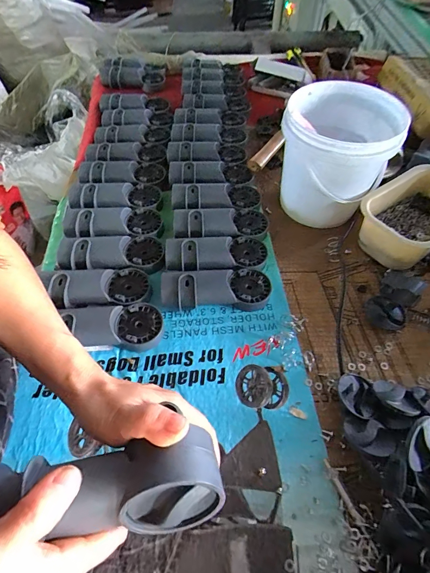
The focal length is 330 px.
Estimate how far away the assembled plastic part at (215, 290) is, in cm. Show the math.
Edges: (160, 290), (271, 290)
Physical size ~ 16.7 cm
Size in the image = 271 - 160 = 111 px
Distance from the camera = focal length * physical size / size in the image = 330 * 16.7 / 111 = 49.6 cm
